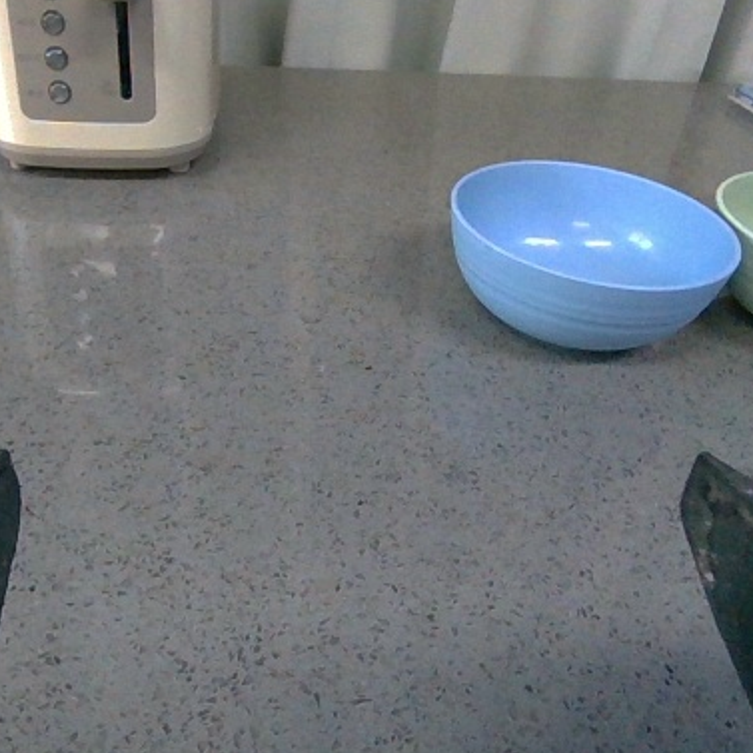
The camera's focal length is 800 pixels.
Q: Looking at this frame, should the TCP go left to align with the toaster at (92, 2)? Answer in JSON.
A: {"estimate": true}
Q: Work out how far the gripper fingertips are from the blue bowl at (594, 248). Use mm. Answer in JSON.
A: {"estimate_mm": 385}
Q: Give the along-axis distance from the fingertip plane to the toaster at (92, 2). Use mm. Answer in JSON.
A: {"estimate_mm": 413}
